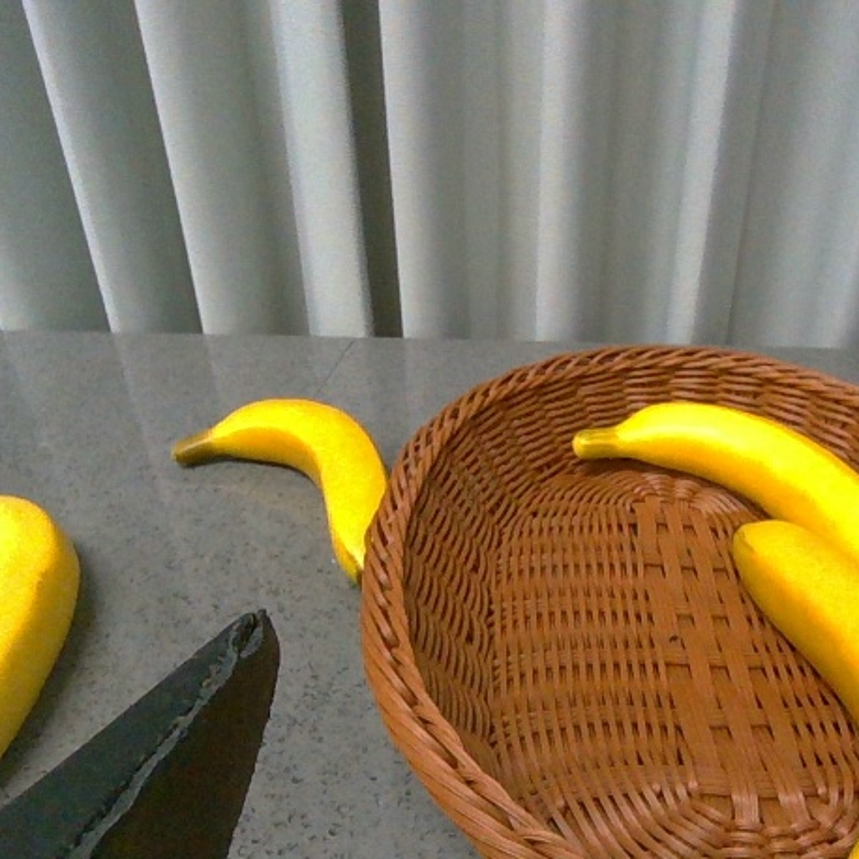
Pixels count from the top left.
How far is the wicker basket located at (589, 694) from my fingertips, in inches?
8
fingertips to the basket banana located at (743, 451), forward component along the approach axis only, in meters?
0.25
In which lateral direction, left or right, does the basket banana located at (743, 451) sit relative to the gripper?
right
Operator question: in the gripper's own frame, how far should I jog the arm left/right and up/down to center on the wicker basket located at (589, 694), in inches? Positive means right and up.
(1, -6)
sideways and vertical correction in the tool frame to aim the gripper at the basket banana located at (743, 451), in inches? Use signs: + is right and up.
(4, -4)
